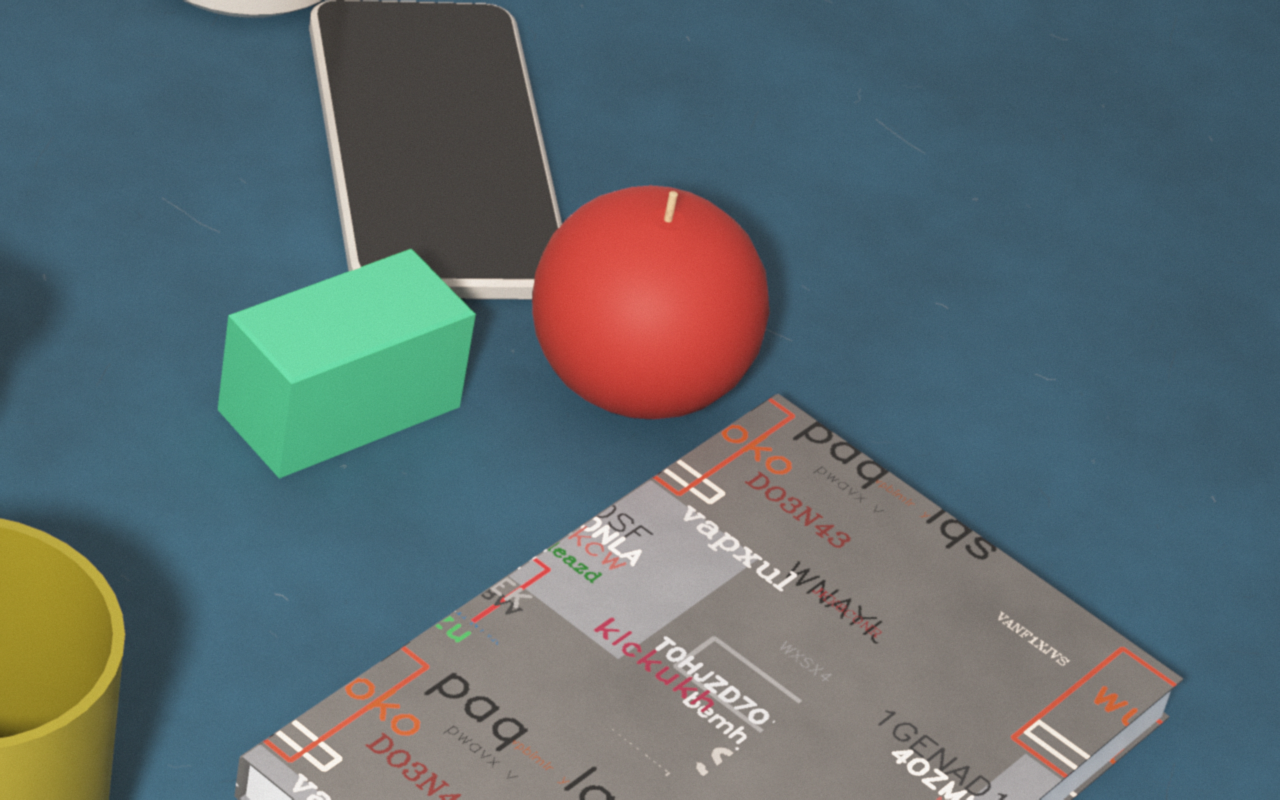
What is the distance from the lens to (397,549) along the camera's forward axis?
1.155 meters

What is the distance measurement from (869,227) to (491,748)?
0.297 m

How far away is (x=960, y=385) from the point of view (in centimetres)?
125.0

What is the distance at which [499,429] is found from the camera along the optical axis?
1201 millimetres

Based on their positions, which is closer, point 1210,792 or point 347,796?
point 347,796

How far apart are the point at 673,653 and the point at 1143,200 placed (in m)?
0.309

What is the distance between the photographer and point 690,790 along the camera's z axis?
1079mm

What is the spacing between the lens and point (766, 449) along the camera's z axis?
1187 mm

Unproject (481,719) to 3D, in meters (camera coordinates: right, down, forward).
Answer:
(-0.044, 0.089, 1.086)

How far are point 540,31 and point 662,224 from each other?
195mm

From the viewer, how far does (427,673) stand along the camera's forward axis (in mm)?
1096

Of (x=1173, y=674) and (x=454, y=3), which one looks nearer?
(x=1173, y=674)

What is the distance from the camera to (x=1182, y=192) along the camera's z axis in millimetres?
1344

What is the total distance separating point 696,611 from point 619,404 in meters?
0.086

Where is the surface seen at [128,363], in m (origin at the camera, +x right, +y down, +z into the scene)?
(-0.158, -0.011, 1.196)

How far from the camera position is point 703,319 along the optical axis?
1.171 meters

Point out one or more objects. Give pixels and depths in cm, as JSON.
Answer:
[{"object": "block", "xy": [345, 362], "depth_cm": 115.2}, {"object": "book", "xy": [740, 656], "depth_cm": 112.0}]
